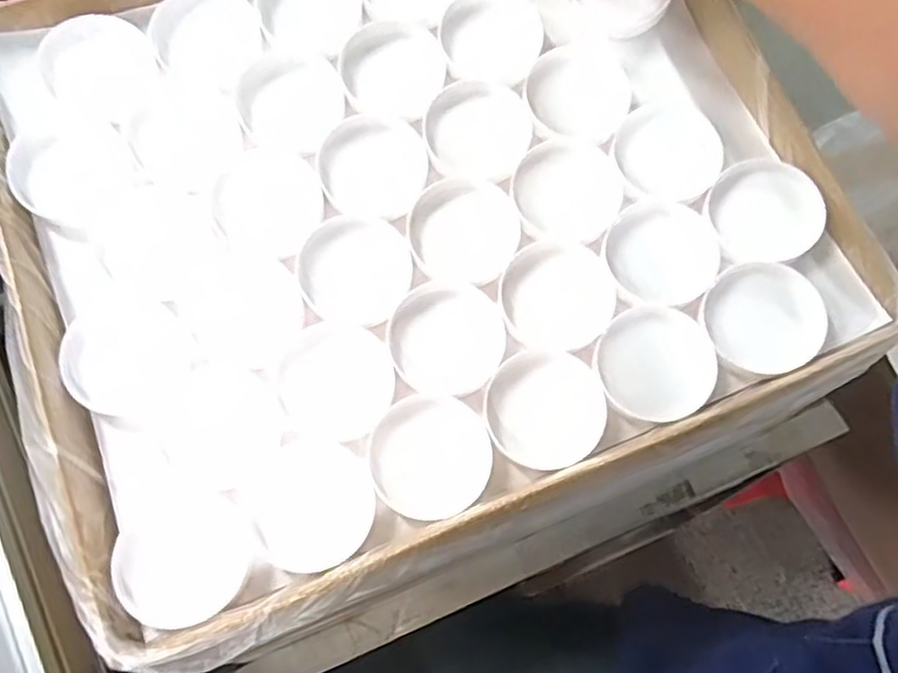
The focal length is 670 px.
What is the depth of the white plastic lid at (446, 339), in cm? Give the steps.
Endpoints: (386, 339), (506, 339)
Actual span ~ 8.1 cm
Apparent span = 506 - 386 = 120 px
Distance = focal length * actual span / apparent span = 670 * 8.1 / 120 = 45.2 cm
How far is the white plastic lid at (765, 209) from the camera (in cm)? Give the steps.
Endpoints: (704, 209), (826, 209)
Actual span ~ 8.5 cm
Apparent span = 826 - 704 = 122 px
Distance = focal length * actual span / apparent span = 670 * 8.5 / 122 = 46.7 cm
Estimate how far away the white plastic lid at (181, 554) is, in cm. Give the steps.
Endpoints: (110, 561), (252, 561)
Actual span ~ 8.5 cm
Apparent span = 252 - 110 = 142 px
Distance = focal length * actual span / apparent span = 670 * 8.5 / 142 = 40.1 cm
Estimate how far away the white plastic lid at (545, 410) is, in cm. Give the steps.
Endpoints: (483, 410), (607, 410)
Actual span ~ 8.0 cm
Apparent span = 607 - 483 = 124 px
Distance = focal length * actual span / apparent span = 670 * 8.0 / 124 = 43.2 cm
